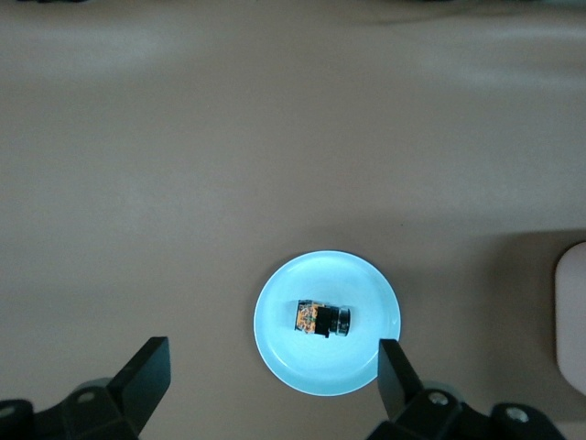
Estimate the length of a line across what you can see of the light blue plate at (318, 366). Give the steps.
True size ~ 18.6 cm
Opposite edges: (288, 385), (362, 259)
Size in the image = sqrt((362 - 288)**2 + (385 - 259)**2) = 146 px
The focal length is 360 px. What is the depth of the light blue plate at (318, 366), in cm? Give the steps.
Distance = focal length * true size / size in the image = 360 * 18.6 / 146 = 45.9 cm
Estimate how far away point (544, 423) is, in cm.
9.3
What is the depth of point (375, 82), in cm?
45.8
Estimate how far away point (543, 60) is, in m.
0.460
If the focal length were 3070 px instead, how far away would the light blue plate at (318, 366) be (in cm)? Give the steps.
Distance = focal length * true size / size in the image = 3070 * 18.6 / 146 = 391.1 cm
